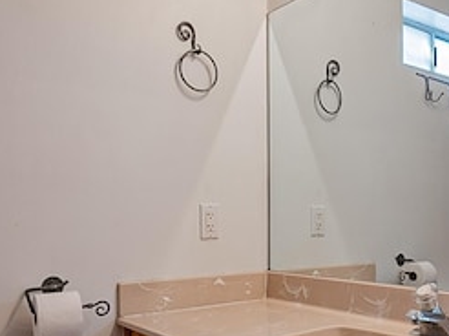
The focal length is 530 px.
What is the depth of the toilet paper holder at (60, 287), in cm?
147.1
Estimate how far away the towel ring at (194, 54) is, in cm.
177.6
